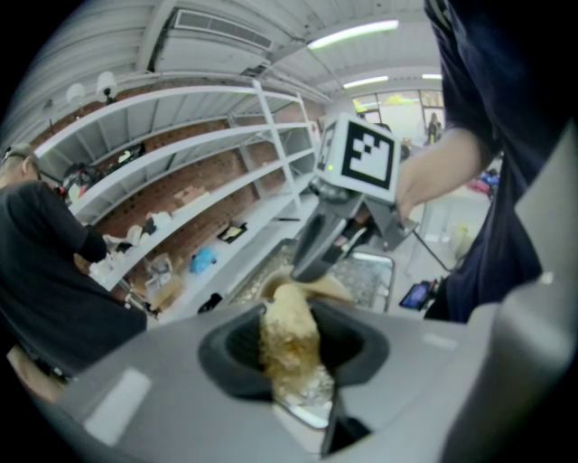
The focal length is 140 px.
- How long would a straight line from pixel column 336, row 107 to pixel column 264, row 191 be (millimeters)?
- My estimate is 4384 mm.
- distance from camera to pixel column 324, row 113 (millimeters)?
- 3778 mm from the camera.
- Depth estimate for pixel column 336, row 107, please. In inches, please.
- Roughly 137.9 in from the viewpoint.
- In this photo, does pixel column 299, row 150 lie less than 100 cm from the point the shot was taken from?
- Nope
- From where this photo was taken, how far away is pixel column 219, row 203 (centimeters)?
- 146.0 cm.
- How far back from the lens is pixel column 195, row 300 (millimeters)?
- Pixel column 195, row 300 sits about 1134 mm away.
